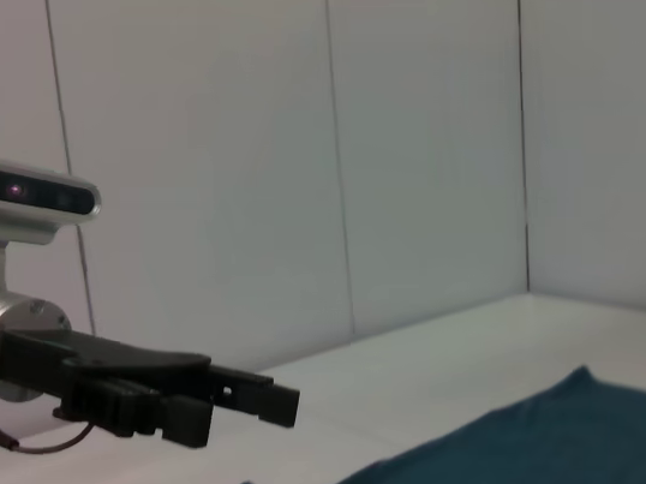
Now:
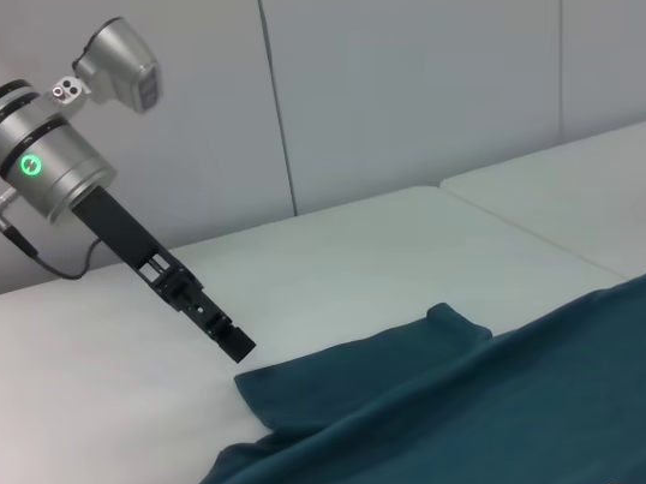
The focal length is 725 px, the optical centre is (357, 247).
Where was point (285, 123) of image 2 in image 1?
[96, 324]
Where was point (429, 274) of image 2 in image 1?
[235, 461]
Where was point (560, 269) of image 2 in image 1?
[352, 448]
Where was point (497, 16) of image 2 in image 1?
[295, 232]
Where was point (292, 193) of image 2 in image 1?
hidden
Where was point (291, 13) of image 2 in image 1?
[107, 226]
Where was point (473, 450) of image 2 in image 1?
out of view
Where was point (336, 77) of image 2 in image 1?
[149, 282]
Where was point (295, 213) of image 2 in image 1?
hidden
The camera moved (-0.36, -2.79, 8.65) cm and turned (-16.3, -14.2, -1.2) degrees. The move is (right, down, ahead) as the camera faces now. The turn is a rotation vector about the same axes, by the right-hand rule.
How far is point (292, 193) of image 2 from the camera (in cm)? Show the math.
Same point in image 1: hidden, so can't triangulate
Depth ≈ 87.7 cm
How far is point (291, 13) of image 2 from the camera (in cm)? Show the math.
Same point in image 1: (107, 226)
Lens distortion: small
Corrected for the turn = (107, 226) rotated by (16.3, 14.2, 1.2) degrees = (292, 14)
Parallax in x = 292 - 291 = 1 px, too small to triangulate
Depth ≈ 80.5 cm
